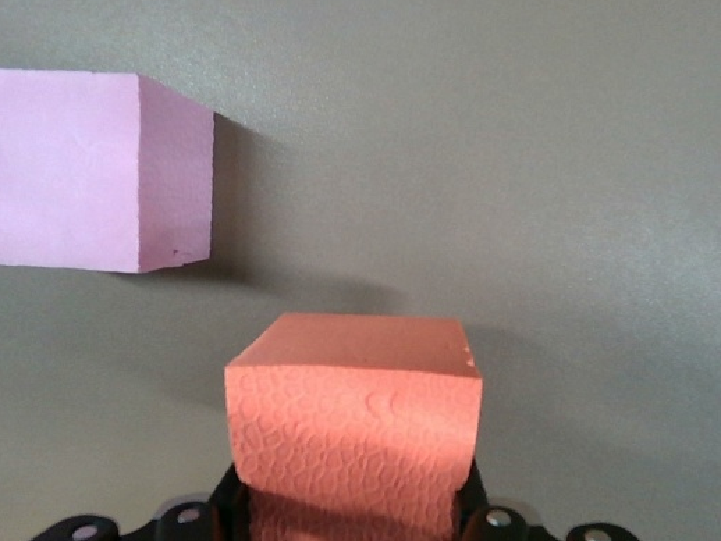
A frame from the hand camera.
The distance from the camera to point [455, 306] is 22.0 cm.
Along the camera's viewing axis, point [546, 423] is 22.2 cm out.
The image puts point [262, 66] at a depth of 21.7 cm.
